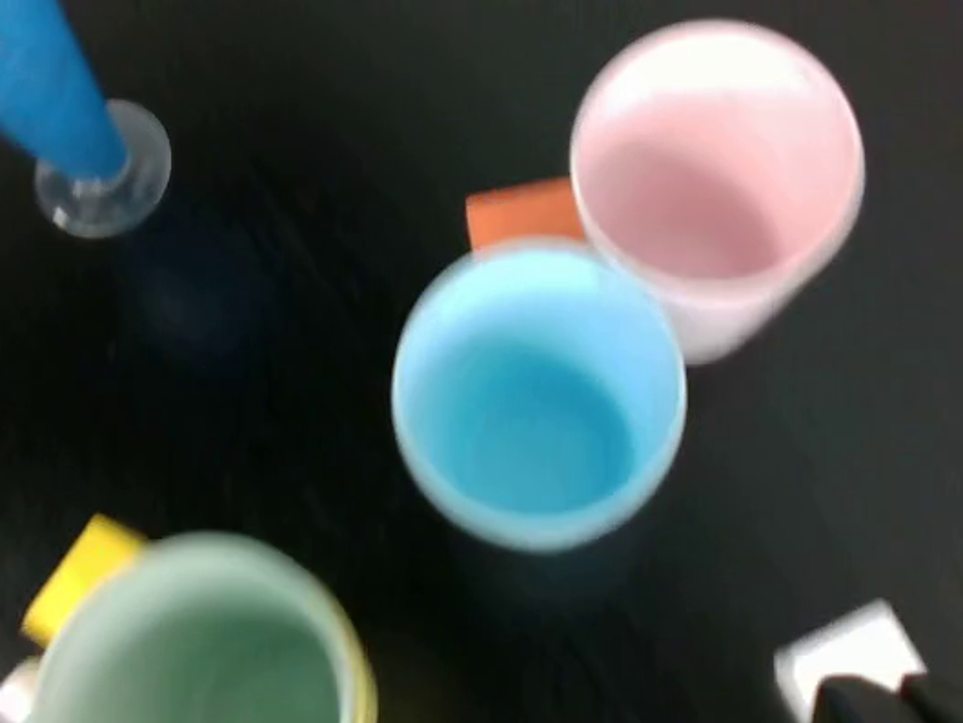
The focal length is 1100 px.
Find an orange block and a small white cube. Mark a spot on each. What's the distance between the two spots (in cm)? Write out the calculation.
Orange block: at (536, 208), depth ≈ 39.9 cm
Small white cube: at (867, 645), depth ≈ 36.4 cm
Offset in the image plane ≈ 18.5 cm
Depth offset = 39.9 − 36.4 = 3.5 cm
Straight-line distance = √(offset in the image plane² + depth offset²) = √(18.5² + 3.5²) = 18.8 cm
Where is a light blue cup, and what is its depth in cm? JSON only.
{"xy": [539, 390], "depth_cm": 38.3}
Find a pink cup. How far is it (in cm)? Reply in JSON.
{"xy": [718, 168], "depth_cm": 38.3}
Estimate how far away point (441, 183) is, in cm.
42.0
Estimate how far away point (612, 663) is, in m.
0.37
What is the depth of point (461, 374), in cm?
36.7
